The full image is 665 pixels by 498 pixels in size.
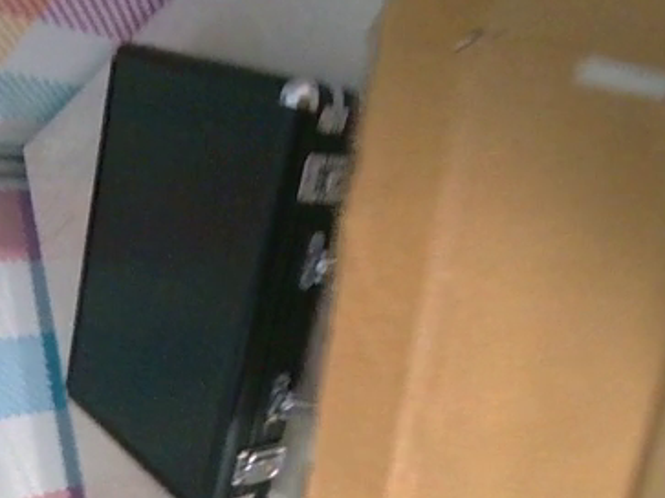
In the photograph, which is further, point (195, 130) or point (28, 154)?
point (28, 154)

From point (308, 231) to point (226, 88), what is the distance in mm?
99

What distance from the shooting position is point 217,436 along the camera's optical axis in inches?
17.79

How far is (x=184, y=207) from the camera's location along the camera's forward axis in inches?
18.25

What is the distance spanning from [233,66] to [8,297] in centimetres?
46.4

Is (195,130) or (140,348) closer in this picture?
(195,130)

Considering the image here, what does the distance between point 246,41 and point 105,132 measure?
0.404 feet

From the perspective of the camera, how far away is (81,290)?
1.816 ft

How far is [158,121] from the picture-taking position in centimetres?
48.0

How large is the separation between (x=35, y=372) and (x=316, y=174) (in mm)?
493

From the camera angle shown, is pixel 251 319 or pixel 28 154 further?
pixel 28 154

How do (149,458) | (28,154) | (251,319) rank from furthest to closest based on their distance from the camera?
(28,154), (149,458), (251,319)

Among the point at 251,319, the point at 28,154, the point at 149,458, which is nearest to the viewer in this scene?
the point at 251,319

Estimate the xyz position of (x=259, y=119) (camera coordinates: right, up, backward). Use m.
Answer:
(-0.043, 0.074, -0.416)

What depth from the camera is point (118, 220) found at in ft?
1.695

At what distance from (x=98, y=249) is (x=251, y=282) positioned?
0.174 metres

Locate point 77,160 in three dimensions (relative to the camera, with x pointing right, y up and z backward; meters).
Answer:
(-0.248, 0.088, -0.685)

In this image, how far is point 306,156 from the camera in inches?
16.25

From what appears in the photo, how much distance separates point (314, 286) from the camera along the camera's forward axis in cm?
45.7

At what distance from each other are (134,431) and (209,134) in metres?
0.226

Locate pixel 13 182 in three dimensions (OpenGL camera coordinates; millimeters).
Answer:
(-367, 79, -797)

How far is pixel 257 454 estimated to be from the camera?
464mm

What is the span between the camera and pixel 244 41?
20.54 inches
